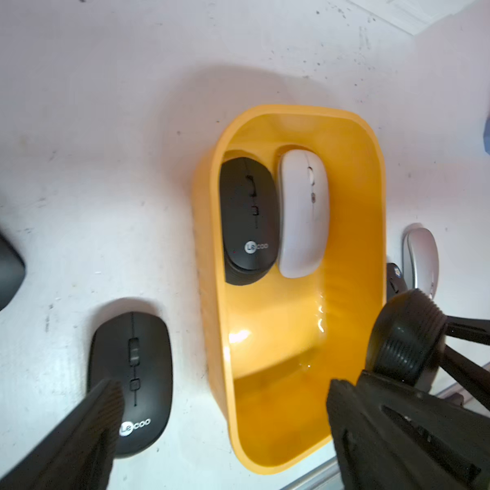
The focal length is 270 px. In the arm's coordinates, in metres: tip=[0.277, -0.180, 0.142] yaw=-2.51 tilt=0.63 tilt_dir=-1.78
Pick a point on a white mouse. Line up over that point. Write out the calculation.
White mouse: pixel (304, 199)
Spot straight below the gripper: (141, 301)
Gap right in the picture ≈ 0.135 m
Gap up in the picture ≈ 0.073 m
Picture right, in the arm's axes = (cos(yaw), sin(yaw)) = (cos(-2.51), sin(-2.51)) = (-0.807, -0.590)
Picture up, in the arm's axes = (-sin(yaw), cos(yaw)) = (0.590, -0.807)
Move = gap right · picture right + gap up · picture up = 0.135 · (-0.807, -0.590) + 0.073 · (0.590, -0.807) = (-0.066, -0.139) m
Goal = tip + move = (0.277, -0.180) + (-0.066, -0.139) = (0.211, -0.319) m
Distance to move = √((-0.066)² + (-0.139)²) = 0.154 m
Lined up before moving (within 0.02 m)? 0.154 ≥ 0.02, so no
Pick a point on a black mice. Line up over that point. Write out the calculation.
Black mice: pixel (130, 344)
Spot straight below the gripper: (141, 301)
Gap right in the picture ≈ -0.013 m
Gap up in the picture ≈ -0.021 m
Picture right, in the arm's axes = (cos(yaw), sin(yaw)) = (cos(-2.51), sin(-2.51)) = (-0.807, -0.590)
Picture up, in the arm's axes = (-sin(yaw), cos(yaw)) = (0.590, -0.807)
Move = gap right · picture right + gap up · picture up = -0.013 · (-0.807, -0.590) + (-0.021) · (0.590, -0.807) = (-0.002, 0.025) m
Goal = tip + move = (0.277, -0.180) + (-0.002, 0.025) = (0.275, -0.155) m
Distance to move = √((-0.002)² + 0.025²) = 0.025 m
Lined up before moving (within 0.02 m)? 0.025 ≥ 0.02, so no
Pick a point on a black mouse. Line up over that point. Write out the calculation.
Black mouse: pixel (247, 186)
Spot straight below the gripper: (141, 301)
Gap right in the picture ≈ 0.077 m
Gap up in the picture ≈ 0.081 m
Picture right, in the arm's axes = (cos(yaw), sin(yaw)) = (cos(-2.51), sin(-2.51)) = (-0.807, -0.590)
Picture up, in the arm's axes = (-sin(yaw), cos(yaw)) = (0.590, -0.807)
Move = gap right · picture right + gap up · picture up = 0.077 · (-0.807, -0.590) + 0.081 · (0.590, -0.807) = (-0.014, -0.111) m
Goal = tip + move = (0.277, -0.180) + (-0.014, -0.111) = (0.263, -0.291) m
Distance to move = √((-0.014)² + (-0.111)²) = 0.112 m
Lined up before moving (within 0.02 m)? 0.112 ≥ 0.02, so no
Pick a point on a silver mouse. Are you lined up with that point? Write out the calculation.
Silver mouse: pixel (422, 257)
Spot straight below the gripper: (141, 301)
Gap right in the picture ≈ 0.351 m
Gap up in the picture ≈ 0.010 m
Picture right, in the arm's axes = (cos(yaw), sin(yaw)) = (cos(-2.51), sin(-2.51)) = (-0.807, -0.590)
Picture up, in the arm's axes = (-sin(yaw), cos(yaw)) = (0.590, -0.807)
Move = gap right · picture right + gap up · picture up = 0.351 · (-0.807, -0.590) + 0.010 · (0.590, -0.807) = (-0.277, -0.215) m
Goal = tip + move = (0.277, -0.180) + (-0.277, -0.215) = (0.000, -0.395) m
Distance to move = √((-0.277)² + (-0.215)²) = 0.351 m
Lined up (within 0.02 m)? 0.351 ≥ 0.02, so no
